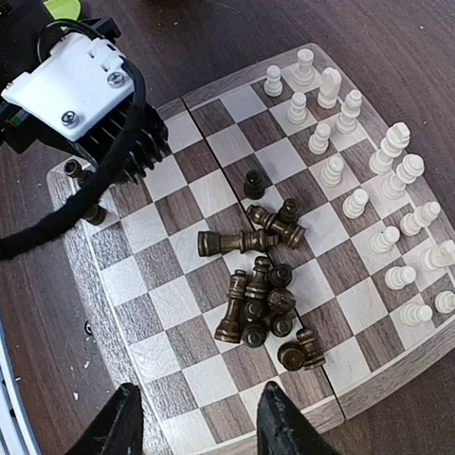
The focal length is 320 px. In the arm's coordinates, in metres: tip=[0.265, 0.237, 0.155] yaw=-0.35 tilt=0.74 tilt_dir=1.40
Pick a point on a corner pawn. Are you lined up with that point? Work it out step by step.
Corner pawn: pixel (274, 87)
Spot straight below the gripper: (228, 359)
Error right in the image ≈ 0.050 m
Error up in the image ≈ 0.205 m
Image right, in the arm's axes = (cos(yaw), sin(yaw)) = (cos(-0.35), sin(-0.35)) = (0.939, -0.343)
Image up, in the arm's axes = (-sin(yaw), cos(yaw)) = (0.343, 0.939)
Move = error right × image right + error up × image up = 0.050 × (0.939, -0.343) + 0.205 × (0.343, 0.939) = (0.117, 0.175) m
New position = tip + move = (0.265, 0.237) + (0.117, 0.175) = (0.382, 0.412) m
Length of the move = √(0.117² + 0.175²) = 0.211 m
Lined up (within 0.02 m)? 0.211 ≥ 0.02, so no
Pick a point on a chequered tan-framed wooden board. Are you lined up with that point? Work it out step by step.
Chequered tan-framed wooden board: pixel (154, 298)
Spot straight below the gripper: (228, 359)
Error right in the image ≈ -0.053 m
Error up in the image ≈ 0.045 m
Image right, in the arm's axes = (cos(yaw), sin(yaw)) = (cos(-0.35), sin(-0.35)) = (0.939, -0.343)
Image up, in the arm's axes = (-sin(yaw), cos(yaw)) = (0.343, 0.939)
Move = error right × image right + error up × image up = -0.053 × (0.939, -0.343) + 0.045 × (0.343, 0.939) = (-0.034, 0.060) m
New position = tip + move = (0.265, 0.237) + (-0.034, 0.060) = (0.231, 0.297) m
Length of the move = √((-0.034)² + 0.060²) = 0.069 m
Lined up (within 0.02 m)? 0.069 ≥ 0.02, so no
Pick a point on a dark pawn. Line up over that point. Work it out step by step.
Dark pawn: pixel (255, 185)
Spot straight below the gripper: (228, 359)
Error right in the image ≈ 0.025 m
Error up in the image ≈ 0.112 m
Image right, in the arm's axes = (cos(yaw), sin(yaw)) = (cos(-0.35), sin(-0.35)) = (0.939, -0.343)
Image up, in the arm's axes = (-sin(yaw), cos(yaw)) = (0.343, 0.939)
Move = error right × image right + error up × image up = 0.025 × (0.939, -0.343) + 0.112 × (0.343, 0.939) = (0.062, 0.097) m
New position = tip + move = (0.265, 0.237) + (0.062, 0.097) = (0.327, 0.334) m
Length of the move = √(0.062² + 0.097²) = 0.115 m
Already lined up (within 0.02 m)? 0.115 ≥ 0.02, so no
